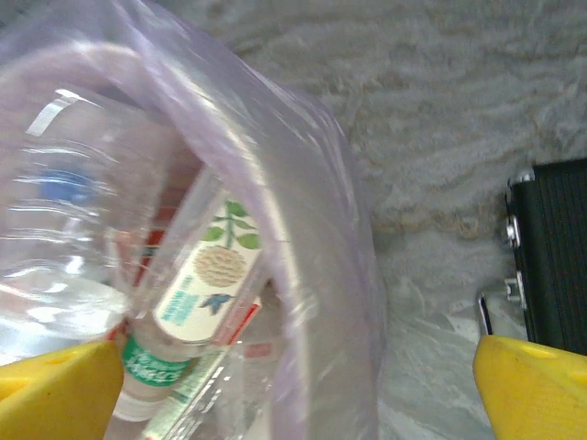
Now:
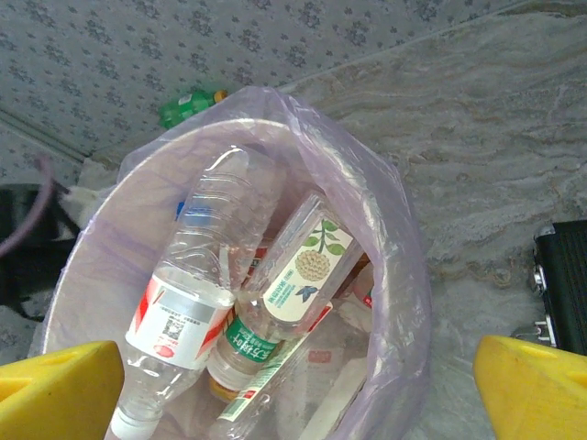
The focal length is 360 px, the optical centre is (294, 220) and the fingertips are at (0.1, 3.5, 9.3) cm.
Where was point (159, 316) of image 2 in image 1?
out of view
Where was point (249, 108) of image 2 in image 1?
[85, 23]
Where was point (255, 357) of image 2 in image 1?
[160, 381]
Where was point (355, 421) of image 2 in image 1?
out of view
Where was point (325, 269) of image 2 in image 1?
[238, 269]
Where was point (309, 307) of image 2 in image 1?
[222, 320]
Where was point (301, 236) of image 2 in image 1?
[197, 229]
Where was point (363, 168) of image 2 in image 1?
[263, 129]
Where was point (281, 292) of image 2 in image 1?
[179, 306]
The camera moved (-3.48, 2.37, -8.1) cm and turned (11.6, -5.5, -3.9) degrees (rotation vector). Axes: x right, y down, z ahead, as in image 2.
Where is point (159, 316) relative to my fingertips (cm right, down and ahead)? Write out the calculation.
In image 1: out of view, so can't triangulate
Depth by eye: about 24.2 cm
Right of the camera = (x - centre x) * depth / focal length = (159 - 294) * 24.2 / 360 = -9.1 cm
Down from the camera = (y - centre y) * depth / focal length = (316 - 220) * 24.2 / 360 = 6.5 cm
From the fingertips = (right, down, depth) - fingertips = (-9.1, 6.5, 24.2) - (0.1, 3.5, 9.3) = (-9.2, 3.0, 14.9) cm
Between the fingers? no
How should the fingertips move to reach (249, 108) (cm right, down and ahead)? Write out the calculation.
In image 1: (85, 23)
Lens distortion: small
Corrected for the turn = (85, 23) rotated by (-11.6, 5.5, 3.9) degrees = (153, 105)
Disparity in x = 153 - 249 = -96 px
Pixels from centre = 153 - 294 = -141 px
Depth = (focal length * move right - pixels from centre * move ahead) / disparity = (360 * (-3.48) - (-141) * (-8.1)) / (-96) = (-1252.8 - 1142.1) / (-96) = -2394.9 / (-96) = 24.9 cm
Right of the camera = (x - centre x) * depth / focal length = (249 - 294) * 24.9 / 360 = -3.1 cm
Down from the camera = (y - centre y) * depth / focal length = (108 - 220) * 24.9 / 360 = -7.7 cm
From the fingertips = (right, down, depth) - fingertips = (-3.1, -7.7, 24.9) - (0.1, 3.5, 9.3) = (-3.2, -11.2, 15.6) cm
Between the fingers? no
